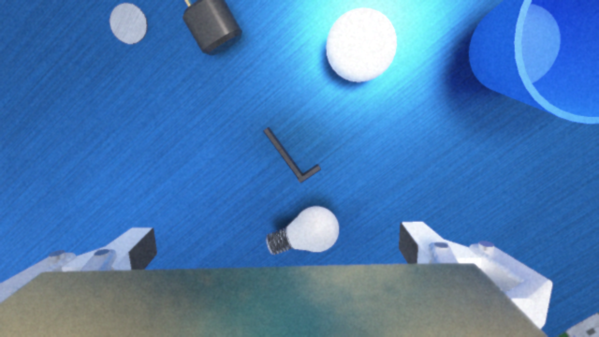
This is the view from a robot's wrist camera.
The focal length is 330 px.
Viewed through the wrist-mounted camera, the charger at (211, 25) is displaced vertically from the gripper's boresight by 3.8 inches up.
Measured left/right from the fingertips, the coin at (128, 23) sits 4.3 inches left.
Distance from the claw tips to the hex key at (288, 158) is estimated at 4.3 inches.
